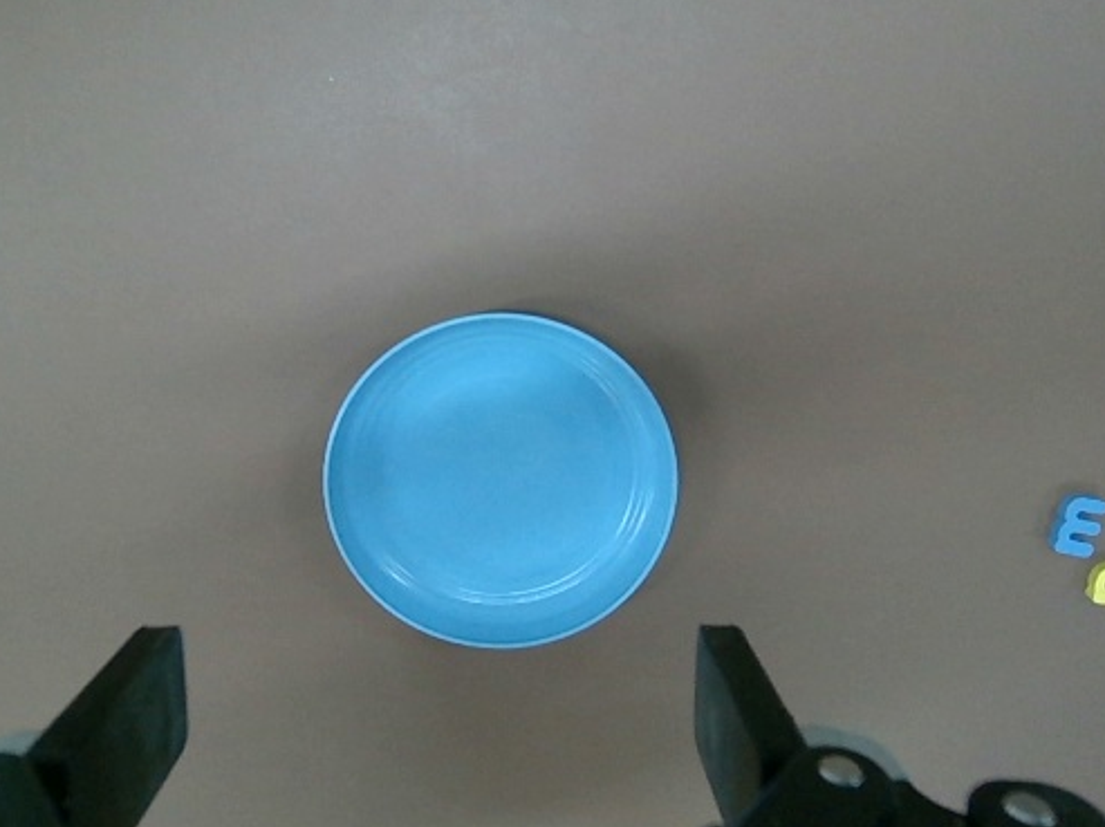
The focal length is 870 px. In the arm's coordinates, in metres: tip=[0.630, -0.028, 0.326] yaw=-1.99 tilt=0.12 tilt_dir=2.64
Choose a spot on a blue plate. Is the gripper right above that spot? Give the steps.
Blue plate: at (498, 485)
Spot straight below the gripper: (485, 305)
Gap right in the picture ~ 0.006 m
Gap up in the picture ~ -0.104 m
Picture right, in the arm's axes = (cos(yaw), sin(yaw)) = (cos(-1.99), sin(-1.99)) = (-0.407, -0.913)
Picture up, in the arm's axes = (-sin(yaw), cos(yaw)) = (0.913, -0.407)
Move = gap right * picture right + gap up * picture up = 0.006 * (-0.407, -0.913) + (-0.104) * (0.913, -0.407) = (-0.097, 0.037) m
New position = tip + move = (0.630, -0.028) + (-0.097, 0.037) = (0.533, 0.009) m
Length of the move = sqrt((-0.097)**2 + 0.037**2) = 0.104 m
Lined up (within 0.02 m)? 0.104 >= 0.02, so no
